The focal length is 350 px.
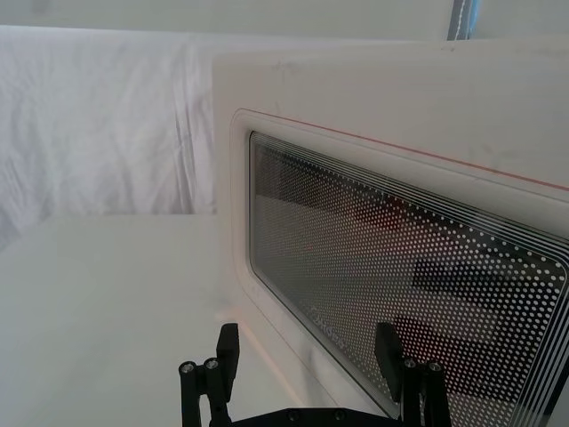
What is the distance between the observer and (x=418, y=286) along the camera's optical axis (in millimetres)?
171

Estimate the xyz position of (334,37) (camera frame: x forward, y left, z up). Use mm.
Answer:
(857, -116, 432)

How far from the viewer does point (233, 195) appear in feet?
1.03

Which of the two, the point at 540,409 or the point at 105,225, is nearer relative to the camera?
the point at 540,409

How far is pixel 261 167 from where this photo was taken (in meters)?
0.27

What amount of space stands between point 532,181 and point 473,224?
1.58 inches

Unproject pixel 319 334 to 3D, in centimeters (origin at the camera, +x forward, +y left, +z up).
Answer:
(23.9, -2.2, -8.1)

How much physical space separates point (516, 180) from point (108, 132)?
2.185ft

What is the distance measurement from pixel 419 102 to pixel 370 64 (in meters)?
0.03

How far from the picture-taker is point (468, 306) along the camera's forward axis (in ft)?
0.51

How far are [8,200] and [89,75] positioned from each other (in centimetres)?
28.5

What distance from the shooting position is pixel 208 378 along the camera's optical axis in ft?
0.50

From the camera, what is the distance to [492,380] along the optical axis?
6.02 inches

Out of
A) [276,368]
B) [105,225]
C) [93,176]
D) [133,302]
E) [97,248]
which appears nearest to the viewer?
[276,368]

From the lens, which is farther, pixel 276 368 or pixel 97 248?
pixel 97 248

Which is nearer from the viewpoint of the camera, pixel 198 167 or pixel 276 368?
pixel 276 368

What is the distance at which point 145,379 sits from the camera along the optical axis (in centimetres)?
30.3

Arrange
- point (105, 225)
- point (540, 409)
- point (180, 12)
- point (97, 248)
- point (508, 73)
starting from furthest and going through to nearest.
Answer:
point (180, 12) > point (105, 225) > point (97, 248) > point (540, 409) > point (508, 73)

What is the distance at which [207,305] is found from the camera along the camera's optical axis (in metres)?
0.40

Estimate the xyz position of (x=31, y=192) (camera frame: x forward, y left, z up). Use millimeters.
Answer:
(651, 477, 40)

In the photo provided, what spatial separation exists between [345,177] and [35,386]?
312mm

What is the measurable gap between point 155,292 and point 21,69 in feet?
1.54

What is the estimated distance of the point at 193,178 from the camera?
67.6 centimetres
